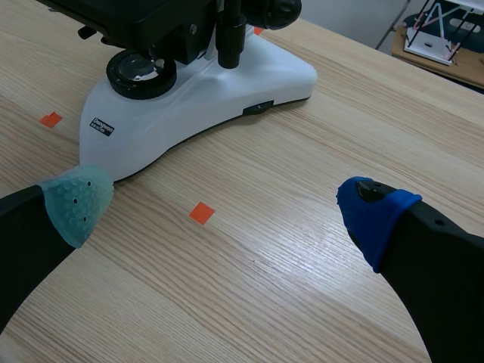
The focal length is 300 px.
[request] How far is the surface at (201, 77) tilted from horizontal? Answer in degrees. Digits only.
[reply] 32
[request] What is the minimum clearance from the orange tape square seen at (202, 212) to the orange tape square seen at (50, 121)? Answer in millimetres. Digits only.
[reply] 195
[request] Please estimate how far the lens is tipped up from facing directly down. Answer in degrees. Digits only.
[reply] 31
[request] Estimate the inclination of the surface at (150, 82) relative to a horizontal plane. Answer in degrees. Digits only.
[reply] 15
